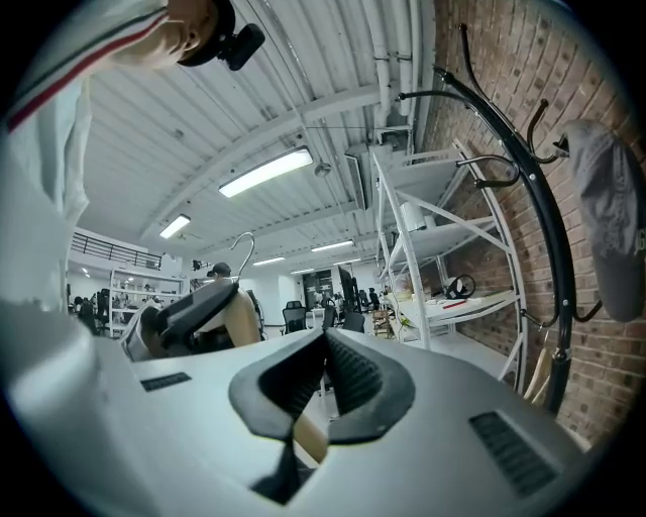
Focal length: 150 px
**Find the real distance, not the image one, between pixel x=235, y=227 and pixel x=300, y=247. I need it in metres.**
1.868 metres

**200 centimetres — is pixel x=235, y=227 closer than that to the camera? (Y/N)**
N

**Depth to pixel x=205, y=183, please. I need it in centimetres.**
177.9 centimetres

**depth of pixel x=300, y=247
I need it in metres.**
4.469 metres

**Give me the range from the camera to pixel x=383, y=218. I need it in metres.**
1.430 metres

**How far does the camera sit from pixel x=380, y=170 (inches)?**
32.2 inches

